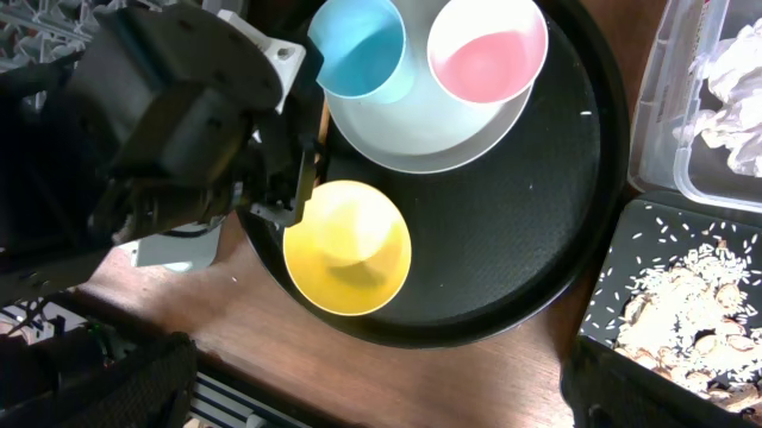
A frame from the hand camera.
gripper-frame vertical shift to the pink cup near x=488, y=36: Up: 7.2 cm
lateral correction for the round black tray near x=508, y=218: Right
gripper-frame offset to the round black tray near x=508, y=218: Right: 11.6 cm; down: 7.7 cm; forward: 24.3 cm
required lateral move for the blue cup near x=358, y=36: Left
